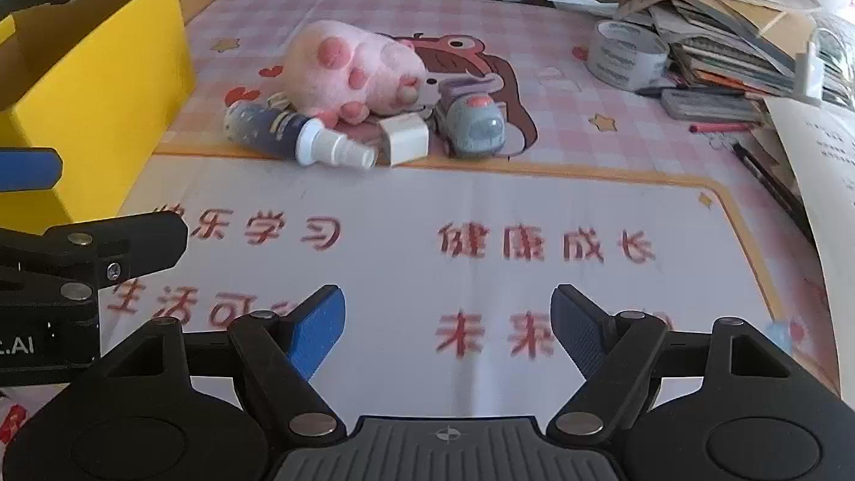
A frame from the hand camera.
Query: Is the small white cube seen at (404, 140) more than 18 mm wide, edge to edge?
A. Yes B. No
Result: A
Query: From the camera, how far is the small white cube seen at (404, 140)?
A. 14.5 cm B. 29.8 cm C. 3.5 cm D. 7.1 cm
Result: B
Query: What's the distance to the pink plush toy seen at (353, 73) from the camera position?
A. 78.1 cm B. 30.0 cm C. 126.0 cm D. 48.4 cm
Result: B
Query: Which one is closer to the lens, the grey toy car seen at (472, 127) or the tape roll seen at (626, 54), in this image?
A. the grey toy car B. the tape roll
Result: A
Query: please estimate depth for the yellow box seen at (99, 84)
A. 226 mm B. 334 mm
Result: A
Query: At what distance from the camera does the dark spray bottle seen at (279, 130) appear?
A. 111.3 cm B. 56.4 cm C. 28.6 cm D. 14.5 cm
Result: C
